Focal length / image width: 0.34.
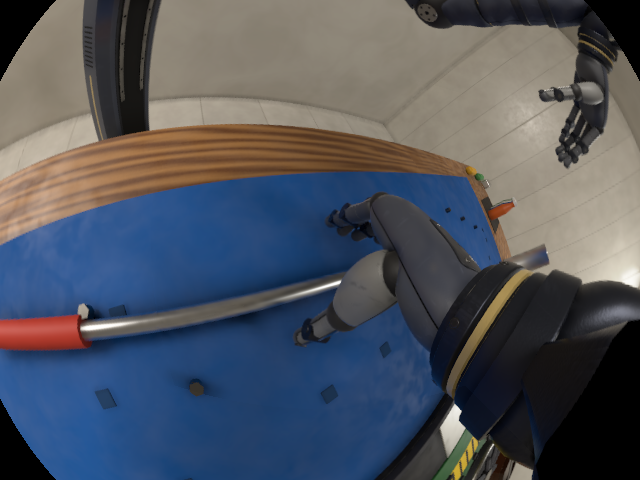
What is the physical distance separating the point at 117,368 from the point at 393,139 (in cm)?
278.2

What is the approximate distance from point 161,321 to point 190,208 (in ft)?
0.336

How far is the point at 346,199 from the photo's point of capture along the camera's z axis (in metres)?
0.283

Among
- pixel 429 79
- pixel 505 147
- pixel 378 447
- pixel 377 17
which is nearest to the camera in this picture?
pixel 378 447

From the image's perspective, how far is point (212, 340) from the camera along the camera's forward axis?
0.472 feet

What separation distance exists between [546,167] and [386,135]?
1.817 m

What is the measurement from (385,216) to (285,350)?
0.142 m

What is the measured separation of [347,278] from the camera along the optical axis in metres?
0.109

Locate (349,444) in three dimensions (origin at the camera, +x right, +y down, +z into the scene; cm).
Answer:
(3.2, 22.5, 15.9)

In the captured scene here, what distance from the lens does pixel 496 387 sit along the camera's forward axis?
0.103ft

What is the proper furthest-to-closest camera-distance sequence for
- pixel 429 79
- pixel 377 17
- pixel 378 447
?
pixel 429 79 → pixel 377 17 → pixel 378 447

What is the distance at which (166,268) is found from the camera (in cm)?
14.3

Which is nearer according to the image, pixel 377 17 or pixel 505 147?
pixel 377 17

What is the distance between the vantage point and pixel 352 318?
11.0cm

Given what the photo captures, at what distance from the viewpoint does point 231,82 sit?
109.1 cm

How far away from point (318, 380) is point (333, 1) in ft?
5.348

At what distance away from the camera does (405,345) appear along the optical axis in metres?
0.250

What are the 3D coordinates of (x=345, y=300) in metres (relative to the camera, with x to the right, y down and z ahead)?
(0.013, 0.031, 0.108)

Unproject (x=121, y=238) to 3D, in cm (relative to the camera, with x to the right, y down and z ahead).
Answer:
(-16.6, -0.1, 12.6)

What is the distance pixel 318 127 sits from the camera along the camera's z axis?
5.206 ft

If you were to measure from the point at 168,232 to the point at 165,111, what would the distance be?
4.469 feet

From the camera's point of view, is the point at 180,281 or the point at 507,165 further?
the point at 507,165

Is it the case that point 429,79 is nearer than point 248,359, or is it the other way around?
point 248,359
